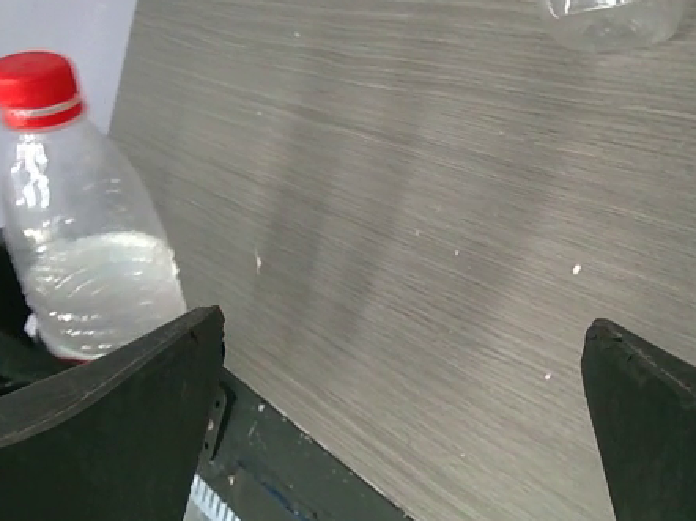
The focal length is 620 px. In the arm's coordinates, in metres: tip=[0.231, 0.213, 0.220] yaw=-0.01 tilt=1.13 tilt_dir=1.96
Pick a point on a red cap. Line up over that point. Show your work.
Red cap: at (32, 85)
Where the gripper would land: (666, 328)
Offset right in the picture ≈ -0.152 m
Offset up in the picture ≈ 0.087 m
Picture right, in the arm's axes = (cos(yaw), sin(yaw)) = (cos(-0.01), sin(-0.01)) = (1.000, -0.010)
Picture up, in the arm's axes = (-sin(yaw), cos(yaw)) = (0.010, 1.000)
Move = offset right · picture right + offset up · picture up = -0.152 · (1.000, -0.010) + 0.087 · (0.010, 1.000) = (-0.151, 0.089) m
Goal = tip + move = (0.231, 0.213) + (-0.151, 0.089) = (0.080, 0.302) m
Distance to move = √((-0.151)² + 0.089²) = 0.175 m
Lined up already (within 0.02 m)? 0.175 ≥ 0.02, so no
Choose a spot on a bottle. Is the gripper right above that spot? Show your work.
Bottle: at (90, 254)
Where the gripper would land: (666, 328)
Offset right in the picture ≈ -0.181 m
Offset up in the picture ≈ 0.030 m
Picture right, in the arm's axes = (cos(yaw), sin(yaw)) = (cos(-0.01), sin(-0.01)) = (1.000, -0.010)
Picture up, in the arm's axes = (-sin(yaw), cos(yaw)) = (0.010, 1.000)
Move = offset right · picture right + offset up · picture up = -0.181 · (1.000, -0.010) + 0.030 · (0.010, 1.000) = (-0.181, 0.032) m
Goal = tip + move = (0.231, 0.213) + (-0.181, 0.032) = (0.050, 0.245) m
Distance to move = √((-0.181)² + 0.032²) = 0.184 m
Lined up (within 0.02 m)? 0.184 ≥ 0.02, so no
